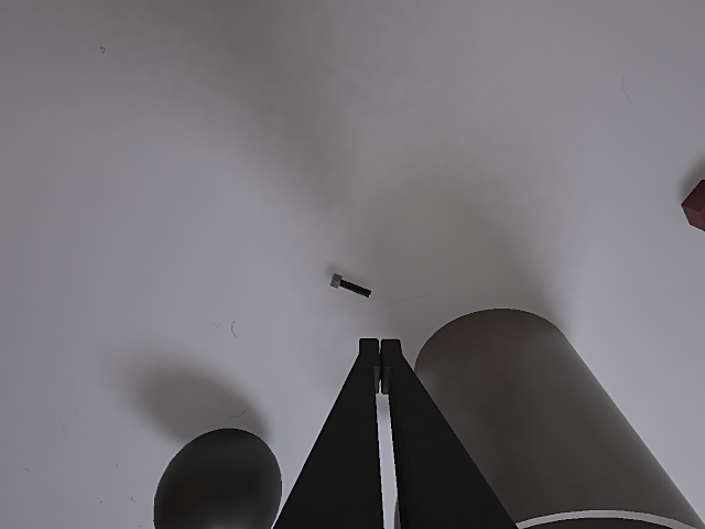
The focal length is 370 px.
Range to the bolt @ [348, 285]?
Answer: 0.175 m
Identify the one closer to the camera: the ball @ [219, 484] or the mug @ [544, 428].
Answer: the mug
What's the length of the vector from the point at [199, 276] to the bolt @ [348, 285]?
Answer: 0.074 m
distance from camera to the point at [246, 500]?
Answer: 0.182 m
